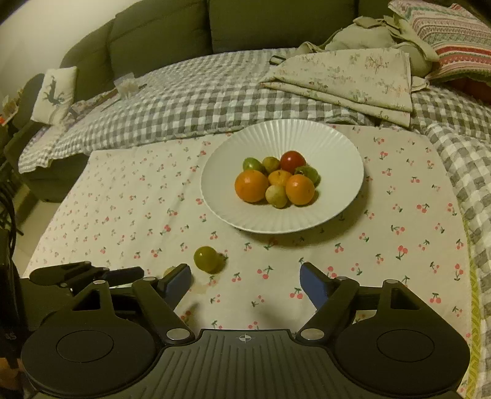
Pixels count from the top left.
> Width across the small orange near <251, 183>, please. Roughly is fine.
4 centimetres
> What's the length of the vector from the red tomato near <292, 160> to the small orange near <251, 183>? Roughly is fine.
7 centimetres
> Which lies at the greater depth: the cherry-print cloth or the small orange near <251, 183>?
the cherry-print cloth
